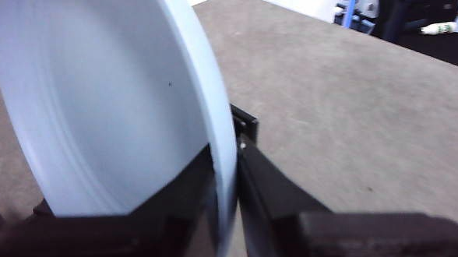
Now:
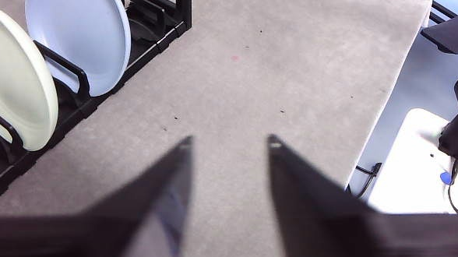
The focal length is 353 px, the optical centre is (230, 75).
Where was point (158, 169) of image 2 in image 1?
on the gripper
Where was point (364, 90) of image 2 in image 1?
out of view
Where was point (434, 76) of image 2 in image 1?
out of view
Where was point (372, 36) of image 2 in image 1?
out of view
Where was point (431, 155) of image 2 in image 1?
out of view
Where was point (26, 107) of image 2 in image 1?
out of view
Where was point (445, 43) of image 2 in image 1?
out of view
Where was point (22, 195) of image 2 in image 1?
out of view
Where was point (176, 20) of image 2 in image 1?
hidden
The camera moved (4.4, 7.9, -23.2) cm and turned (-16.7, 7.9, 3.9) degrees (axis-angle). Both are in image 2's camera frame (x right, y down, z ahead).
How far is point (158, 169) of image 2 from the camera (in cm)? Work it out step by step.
In image 1: it moves with the camera, so can't triangulate
Depth by eye ~ 10.3 cm
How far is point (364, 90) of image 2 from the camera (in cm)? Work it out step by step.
In image 1: out of view, so can't triangulate
Depth by eye ~ 59.5 cm
